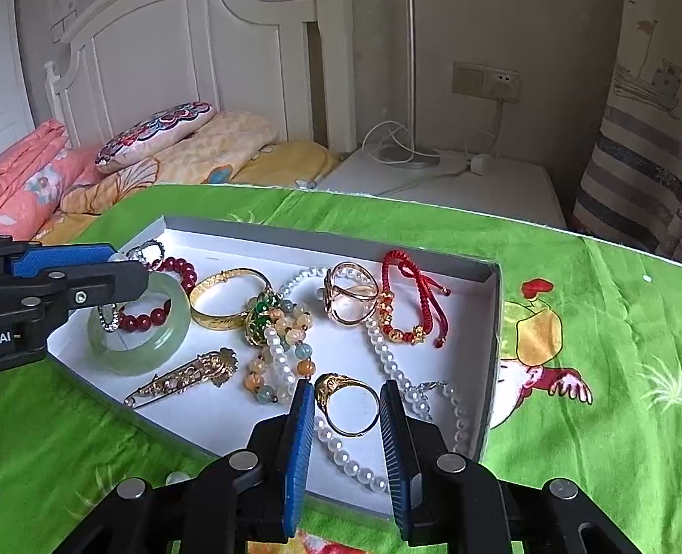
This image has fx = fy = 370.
**Nearer to camera: point (117, 458), or point (200, 233)?**
The closer one is point (117, 458).

**Nearer to camera: point (320, 308), or point (544, 381)?**
The closer one is point (544, 381).

**Nearer to camera: point (411, 298), or point (505, 68)?**
The closer one is point (411, 298).

**Estimate how far from the lens point (354, 174) is. (in inches)**
Approximately 31.8 inches.

**How far is it from point (117, 458) over to point (354, 174)? (in inches)**
roughly 29.4 inches

**What is the true 3D distance from point (200, 233) to point (411, 298)? (in inches)**
Estimated: 7.4 inches.

